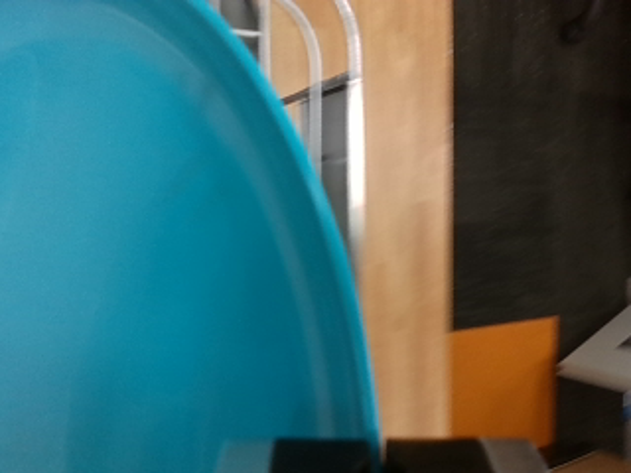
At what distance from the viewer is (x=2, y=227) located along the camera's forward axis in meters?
0.160

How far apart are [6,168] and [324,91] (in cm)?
20.3

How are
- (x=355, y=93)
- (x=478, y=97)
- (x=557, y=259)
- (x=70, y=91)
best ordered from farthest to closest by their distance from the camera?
(x=557, y=259) → (x=478, y=97) → (x=355, y=93) → (x=70, y=91)

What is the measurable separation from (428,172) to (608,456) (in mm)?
1552

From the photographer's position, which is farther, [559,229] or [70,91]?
[559,229]

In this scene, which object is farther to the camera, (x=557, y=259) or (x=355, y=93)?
(x=557, y=259)

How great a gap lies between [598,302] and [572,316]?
11.7 cm

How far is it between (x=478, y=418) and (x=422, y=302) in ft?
3.815

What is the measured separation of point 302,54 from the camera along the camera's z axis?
0.416 meters

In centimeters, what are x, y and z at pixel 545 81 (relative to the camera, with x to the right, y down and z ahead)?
(58.8, -41.2, 162.8)

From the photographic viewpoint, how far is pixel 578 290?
1726 mm

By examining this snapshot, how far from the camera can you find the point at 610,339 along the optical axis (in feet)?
5.548

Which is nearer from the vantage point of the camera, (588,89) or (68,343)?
(68,343)

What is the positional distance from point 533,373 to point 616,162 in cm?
67.7

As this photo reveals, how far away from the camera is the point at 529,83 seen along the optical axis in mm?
1598

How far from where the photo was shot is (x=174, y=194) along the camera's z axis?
15.0 centimetres

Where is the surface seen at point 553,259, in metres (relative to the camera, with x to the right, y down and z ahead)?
(0.626, 0.066, 1.669)

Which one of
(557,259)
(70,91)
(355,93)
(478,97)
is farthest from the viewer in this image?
(557,259)

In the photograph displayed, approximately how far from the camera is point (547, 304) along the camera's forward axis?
5.448 feet

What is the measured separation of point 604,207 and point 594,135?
0.706ft

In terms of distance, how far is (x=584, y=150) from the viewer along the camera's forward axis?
1722 mm

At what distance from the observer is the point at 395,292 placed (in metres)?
0.478

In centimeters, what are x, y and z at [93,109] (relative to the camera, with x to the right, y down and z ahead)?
(-5.9, -3.2, 15.4)
